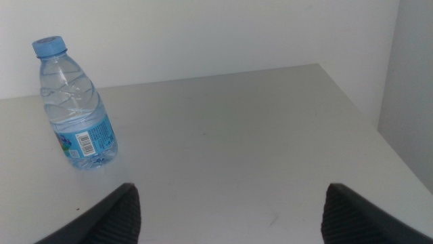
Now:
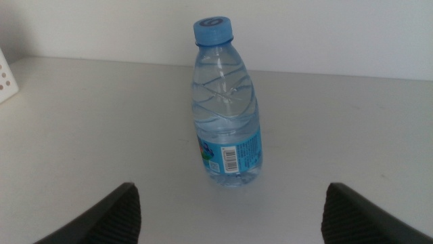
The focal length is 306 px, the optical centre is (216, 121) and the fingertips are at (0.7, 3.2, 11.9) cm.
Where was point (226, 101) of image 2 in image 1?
[72, 97]
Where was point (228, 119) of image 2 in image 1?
[76, 110]
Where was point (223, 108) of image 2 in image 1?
[70, 103]
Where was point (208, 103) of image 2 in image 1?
[56, 101]
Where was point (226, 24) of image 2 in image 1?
[59, 39]
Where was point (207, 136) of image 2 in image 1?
[62, 128]
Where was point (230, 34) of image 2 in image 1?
[64, 46]
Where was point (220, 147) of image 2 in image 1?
[74, 134]
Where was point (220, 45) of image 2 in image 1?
[57, 54]
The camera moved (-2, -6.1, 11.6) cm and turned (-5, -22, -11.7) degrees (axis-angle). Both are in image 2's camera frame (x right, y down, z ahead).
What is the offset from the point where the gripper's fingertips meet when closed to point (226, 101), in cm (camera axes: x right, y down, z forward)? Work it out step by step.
In image 1: (72, 97)
Lens distortion: small
Corrected for the turn = (72, 97) rotated by (5, 22, 11.7) degrees = (207, 58)
Parallax in y = 58 - 101 = -43 px
Pixels from centre = 58 - 121 = -63 px
Depth = (focal length · move down - pixels from centre · move ahead) / parallax = (306 · (-6.1) - (-63) · 11.6) / (-43) = (-1866.6 - (-730.8)) / (-43) = -1135.8 / (-43) = 26.4 cm
Right of the camera = (x - centre x) · depth / focal length = (226 - 216) · 26.4 / 306 = 0.9 cm
Down from the camera = (y - centre y) · depth / focal length = (101 - 121) · 26.4 / 306 = -1.7 cm
From the fingertips = (right, down, depth) - fingertips = (0.9, -1.7, 26.4) - (0.7, 3.2, 11.9) = (0.2, -4.9, 14.5) cm
Is that point where the fingertips would close? no
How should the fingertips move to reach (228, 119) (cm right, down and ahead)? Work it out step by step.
In image 1: (76, 110)
Lens distortion: small
Corrected for the turn = (76, 110) rotated by (5, 22, 11.7) degrees = (208, 71)
Parallax in y = 71 - 119 = -48 px
Pixels from centre = 71 - 121 = -50 px
Depth = (focal length · move down - pixels from centre · move ahead) / parallax = (306 · (-6.1) - (-50) · 11.6) / (-48) = (-1866.6 - (-580)) / (-48) = -1286.6 / (-48) = 26.8 cm
Right of the camera = (x - centre x) · depth / focal length = (228 - 216) · 26.8 / 306 = 1.1 cm
Down from the camera = (y - centre y) · depth / focal length = (119 - 121) · 26.8 / 306 = -0.2 cm
From the fingertips = (right, down, depth) - fingertips = (1.1, -0.2, 26.8) - (0.7, 3.2, 11.9) = (0.4, -3.4, 14.9) cm
Is that point where the fingertips would close? no
